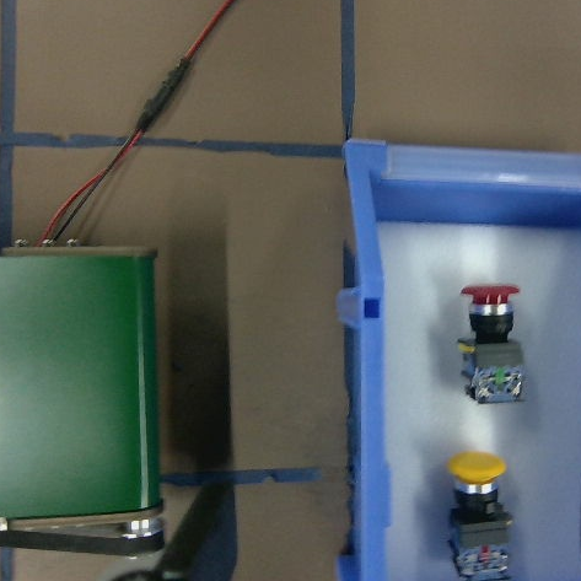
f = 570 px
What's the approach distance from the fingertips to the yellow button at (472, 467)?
0.208 m

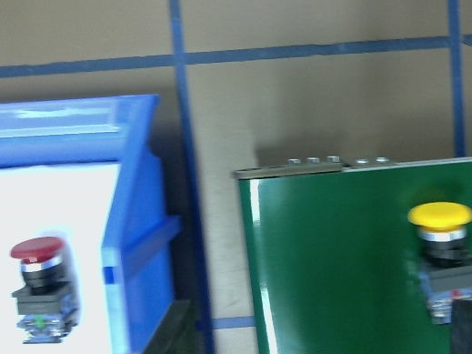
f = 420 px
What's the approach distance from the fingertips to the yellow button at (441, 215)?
0.136 m

